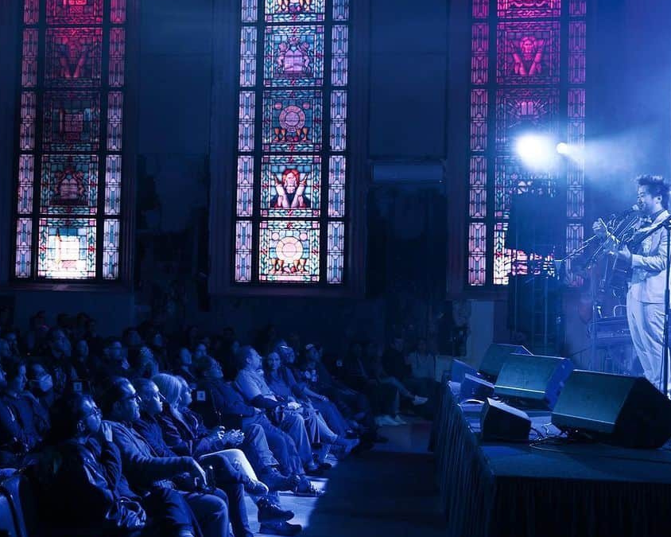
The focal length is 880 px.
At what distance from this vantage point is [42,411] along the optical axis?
5639 millimetres

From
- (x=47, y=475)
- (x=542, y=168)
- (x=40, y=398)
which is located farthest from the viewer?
(x=542, y=168)

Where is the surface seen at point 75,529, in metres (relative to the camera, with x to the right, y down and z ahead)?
(-0.98, 0.99, 3.36)

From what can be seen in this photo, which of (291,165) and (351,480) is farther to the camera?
(291,165)

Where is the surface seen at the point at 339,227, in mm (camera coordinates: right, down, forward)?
(54, -491, 10584)

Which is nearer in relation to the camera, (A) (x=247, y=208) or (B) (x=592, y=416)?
(B) (x=592, y=416)

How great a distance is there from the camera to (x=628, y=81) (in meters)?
9.78

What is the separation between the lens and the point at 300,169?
10676mm

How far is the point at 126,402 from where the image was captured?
4355mm

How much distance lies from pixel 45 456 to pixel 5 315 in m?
7.40

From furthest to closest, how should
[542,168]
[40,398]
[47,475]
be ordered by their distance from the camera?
1. [542,168]
2. [40,398]
3. [47,475]

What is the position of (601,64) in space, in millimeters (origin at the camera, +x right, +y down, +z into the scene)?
(3099, -2382, 10063)

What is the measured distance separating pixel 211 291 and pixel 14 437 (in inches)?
221

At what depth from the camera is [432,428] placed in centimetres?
831

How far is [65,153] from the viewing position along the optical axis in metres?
11.0

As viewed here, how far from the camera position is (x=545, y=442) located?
393cm

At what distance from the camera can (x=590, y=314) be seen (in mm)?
9246

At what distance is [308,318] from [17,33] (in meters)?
5.12

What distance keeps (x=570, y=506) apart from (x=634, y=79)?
25.4 ft

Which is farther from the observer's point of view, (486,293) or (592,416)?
(486,293)

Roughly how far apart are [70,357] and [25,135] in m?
4.47

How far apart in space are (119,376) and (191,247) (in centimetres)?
610

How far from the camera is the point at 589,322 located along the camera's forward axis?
905 cm
